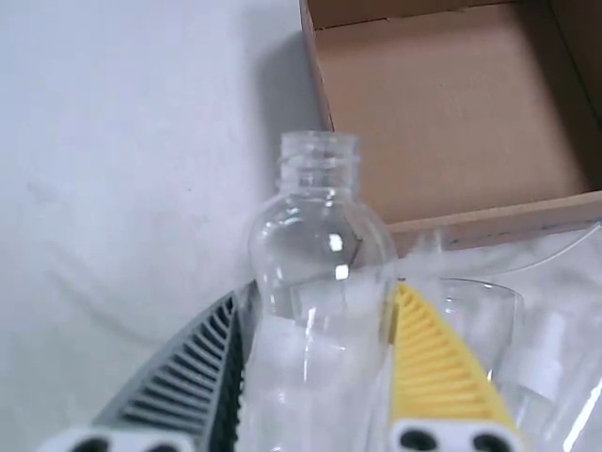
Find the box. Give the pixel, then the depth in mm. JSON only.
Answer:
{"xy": [441, 112], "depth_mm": 254}

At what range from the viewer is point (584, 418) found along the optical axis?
7.52 inches

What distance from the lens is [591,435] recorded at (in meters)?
0.189

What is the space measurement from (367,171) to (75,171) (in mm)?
174

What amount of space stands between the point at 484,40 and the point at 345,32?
8.8 centimetres

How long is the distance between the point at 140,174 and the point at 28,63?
0.401 ft

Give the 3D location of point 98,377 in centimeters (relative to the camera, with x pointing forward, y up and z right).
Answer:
(21.2, -7.4, -10.2)

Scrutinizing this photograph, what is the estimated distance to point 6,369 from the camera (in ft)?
0.713

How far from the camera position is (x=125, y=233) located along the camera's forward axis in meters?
0.240

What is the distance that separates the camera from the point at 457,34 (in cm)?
27.1

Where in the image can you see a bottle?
[321,235]

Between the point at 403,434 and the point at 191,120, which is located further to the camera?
the point at 191,120

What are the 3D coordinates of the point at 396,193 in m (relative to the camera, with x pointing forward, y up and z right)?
(0.239, 0.020, 0.053)

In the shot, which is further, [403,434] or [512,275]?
[512,275]

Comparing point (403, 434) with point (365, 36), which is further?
point (365, 36)

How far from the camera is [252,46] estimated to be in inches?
10.96

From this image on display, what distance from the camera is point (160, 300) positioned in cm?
22.4

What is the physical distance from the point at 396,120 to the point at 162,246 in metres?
0.154

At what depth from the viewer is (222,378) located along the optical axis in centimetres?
10.8
